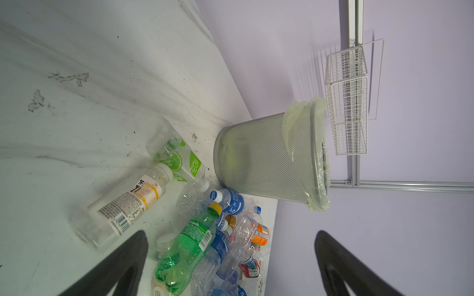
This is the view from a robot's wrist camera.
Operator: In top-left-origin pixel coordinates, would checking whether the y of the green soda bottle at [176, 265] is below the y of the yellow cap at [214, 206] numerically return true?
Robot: no
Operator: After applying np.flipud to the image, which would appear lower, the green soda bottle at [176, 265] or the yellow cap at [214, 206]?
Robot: the yellow cap
